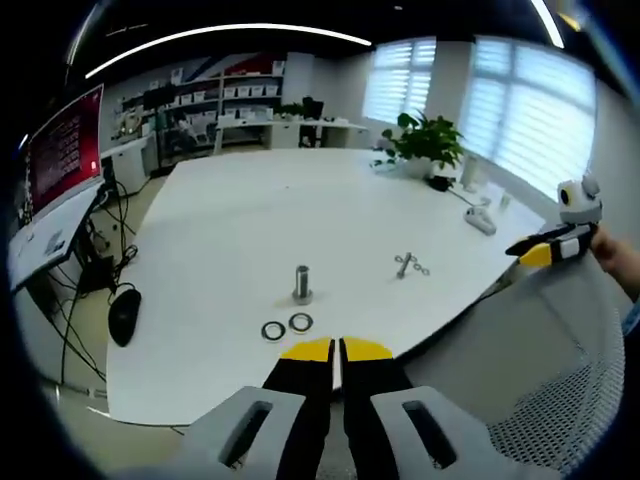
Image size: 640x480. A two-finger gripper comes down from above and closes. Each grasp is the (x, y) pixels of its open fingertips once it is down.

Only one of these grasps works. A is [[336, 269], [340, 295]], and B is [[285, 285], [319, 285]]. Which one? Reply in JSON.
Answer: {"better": "B", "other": "misses"}

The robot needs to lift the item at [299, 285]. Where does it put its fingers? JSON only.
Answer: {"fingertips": [[288, 291], [314, 275]]}

